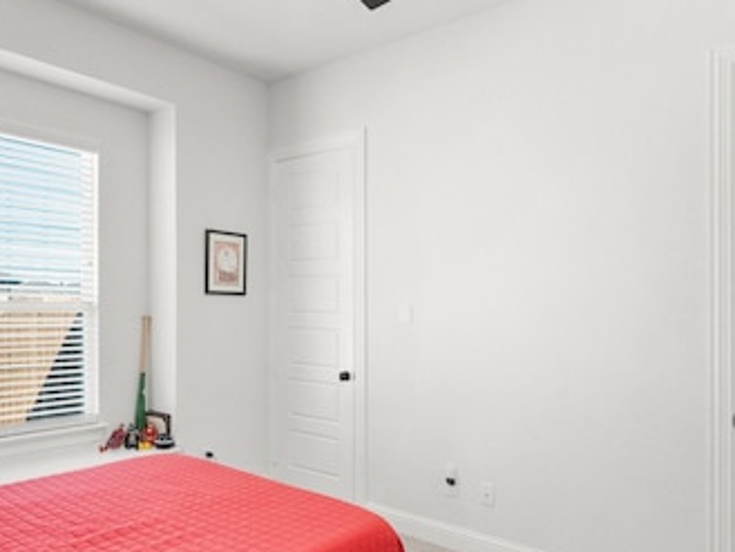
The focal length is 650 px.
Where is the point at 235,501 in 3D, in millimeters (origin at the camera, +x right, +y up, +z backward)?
(-491, -828, -2301)

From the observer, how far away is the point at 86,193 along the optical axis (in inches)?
144

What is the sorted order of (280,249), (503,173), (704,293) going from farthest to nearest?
1. (280,249)
2. (503,173)
3. (704,293)

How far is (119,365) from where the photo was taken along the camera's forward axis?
376cm

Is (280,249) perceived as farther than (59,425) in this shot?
Yes

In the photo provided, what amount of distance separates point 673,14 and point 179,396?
3091 mm

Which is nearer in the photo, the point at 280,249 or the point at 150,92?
the point at 150,92

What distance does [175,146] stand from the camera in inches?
150

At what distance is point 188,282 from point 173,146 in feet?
2.68

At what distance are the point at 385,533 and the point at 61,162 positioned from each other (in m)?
2.72

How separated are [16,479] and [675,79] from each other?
11.6 ft

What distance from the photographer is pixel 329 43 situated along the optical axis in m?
3.84

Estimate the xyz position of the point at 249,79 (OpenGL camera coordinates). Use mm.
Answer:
(-811, 1300, -4323)

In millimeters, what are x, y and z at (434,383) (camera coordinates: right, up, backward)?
(345, -595, -3619)

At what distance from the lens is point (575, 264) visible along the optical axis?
3189 millimetres

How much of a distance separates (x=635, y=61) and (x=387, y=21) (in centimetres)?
125

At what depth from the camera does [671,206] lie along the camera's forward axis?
295 cm

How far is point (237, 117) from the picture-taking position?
4230mm

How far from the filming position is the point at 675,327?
9.59 feet

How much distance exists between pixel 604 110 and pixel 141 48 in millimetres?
2438

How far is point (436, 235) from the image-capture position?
3641 mm

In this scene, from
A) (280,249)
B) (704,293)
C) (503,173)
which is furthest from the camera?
(280,249)

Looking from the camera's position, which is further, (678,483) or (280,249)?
(280,249)
